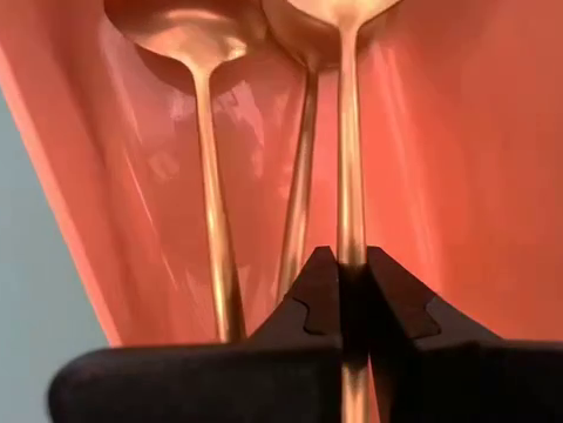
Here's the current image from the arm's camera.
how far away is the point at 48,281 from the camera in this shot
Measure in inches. 6.0 inches.
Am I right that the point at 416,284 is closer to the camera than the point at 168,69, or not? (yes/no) Yes.
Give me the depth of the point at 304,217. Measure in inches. 6.0 inches.
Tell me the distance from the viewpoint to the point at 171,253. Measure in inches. 6.0 inches.
